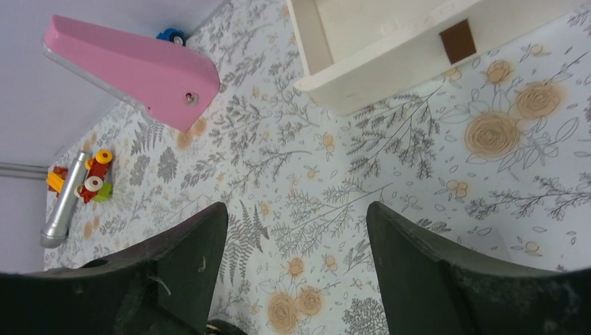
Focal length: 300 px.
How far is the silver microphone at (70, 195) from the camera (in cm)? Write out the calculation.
True size ≈ 23.4 cm
Opposite edges: (47, 248), (89, 153)
Size in the image = √((89 - 47)² + (248 - 153)²) = 104 px
Distance from the camera = focal length · true size / size in the image = 300 · 23.4 / 104 = 67.5 cm
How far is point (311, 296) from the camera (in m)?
0.326
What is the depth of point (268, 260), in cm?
36.5
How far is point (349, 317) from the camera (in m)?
0.299
